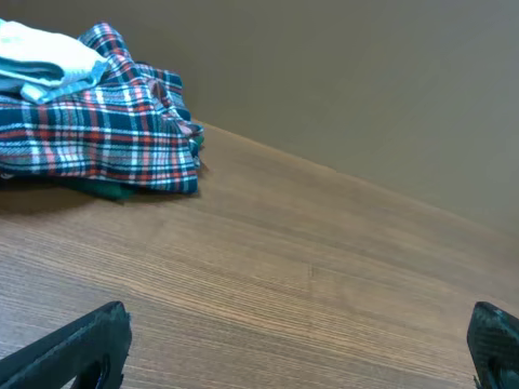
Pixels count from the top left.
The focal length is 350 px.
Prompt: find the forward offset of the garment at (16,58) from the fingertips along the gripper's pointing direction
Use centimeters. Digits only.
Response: 25.9

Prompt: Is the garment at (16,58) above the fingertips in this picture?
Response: yes

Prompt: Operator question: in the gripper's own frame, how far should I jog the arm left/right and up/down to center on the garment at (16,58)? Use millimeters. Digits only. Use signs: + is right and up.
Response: (-256, 46)

